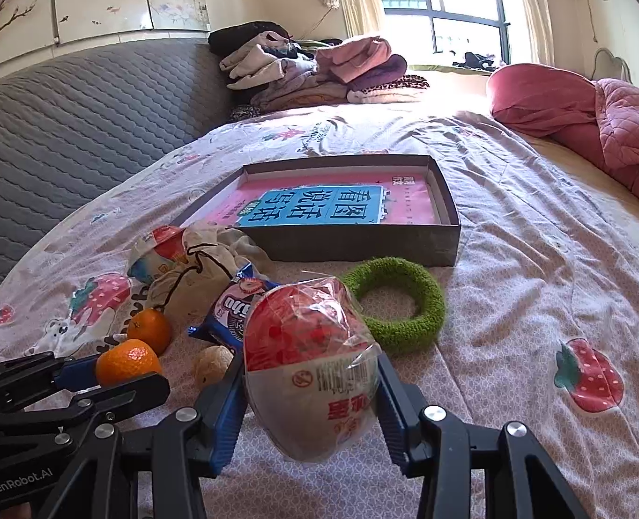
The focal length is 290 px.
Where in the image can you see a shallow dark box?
(448,219)

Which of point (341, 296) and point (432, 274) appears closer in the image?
point (341, 296)

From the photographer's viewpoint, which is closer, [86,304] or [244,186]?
[86,304]

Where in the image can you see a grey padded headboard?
[57, 130]

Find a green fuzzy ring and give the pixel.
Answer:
(397, 306)

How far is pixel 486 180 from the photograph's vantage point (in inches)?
13.62

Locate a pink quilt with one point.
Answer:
[619, 130]

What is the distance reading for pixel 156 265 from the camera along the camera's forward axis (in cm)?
23.2

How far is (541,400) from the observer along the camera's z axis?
0.112 meters

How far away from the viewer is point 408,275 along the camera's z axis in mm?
192

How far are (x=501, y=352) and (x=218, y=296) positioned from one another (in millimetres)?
196

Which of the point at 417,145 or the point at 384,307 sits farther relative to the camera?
the point at 417,145

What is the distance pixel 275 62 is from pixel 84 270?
1.298m

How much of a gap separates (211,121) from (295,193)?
1.110 m

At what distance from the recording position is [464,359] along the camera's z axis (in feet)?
0.486

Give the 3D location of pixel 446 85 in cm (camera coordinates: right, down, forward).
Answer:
(123.1, -172.0, 223.7)

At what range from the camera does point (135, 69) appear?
0.760m

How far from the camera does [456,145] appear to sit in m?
0.507

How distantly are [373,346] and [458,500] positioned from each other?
0.201 ft

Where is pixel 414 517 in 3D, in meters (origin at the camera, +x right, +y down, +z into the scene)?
(0.044, 0.114, 0.084)

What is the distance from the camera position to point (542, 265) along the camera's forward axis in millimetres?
203
